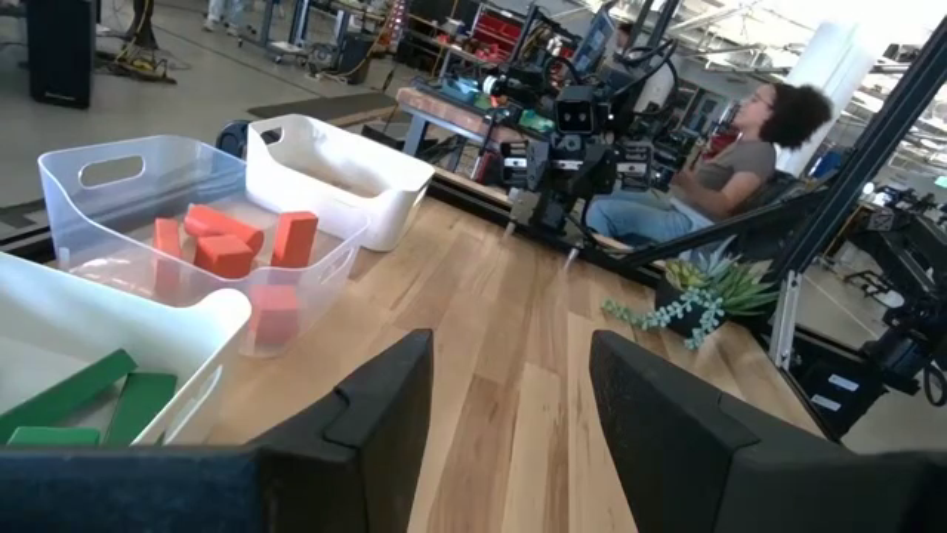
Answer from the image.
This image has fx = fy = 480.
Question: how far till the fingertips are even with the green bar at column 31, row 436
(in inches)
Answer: 2.8in

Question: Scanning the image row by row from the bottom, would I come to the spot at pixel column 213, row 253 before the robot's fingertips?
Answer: No

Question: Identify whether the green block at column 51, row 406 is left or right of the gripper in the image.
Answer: Left

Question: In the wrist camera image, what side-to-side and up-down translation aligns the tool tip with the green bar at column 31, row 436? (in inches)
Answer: Left by 8.0in, down by 3.2in

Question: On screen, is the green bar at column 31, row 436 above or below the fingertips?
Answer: Below

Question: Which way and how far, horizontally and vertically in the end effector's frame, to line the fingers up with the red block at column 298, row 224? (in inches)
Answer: Left by 6.4in, down by 1.8in

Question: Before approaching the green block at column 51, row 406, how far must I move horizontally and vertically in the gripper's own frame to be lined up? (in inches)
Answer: Left by 8.5in, down by 3.3in

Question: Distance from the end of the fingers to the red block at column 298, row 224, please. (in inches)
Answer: 13.4in

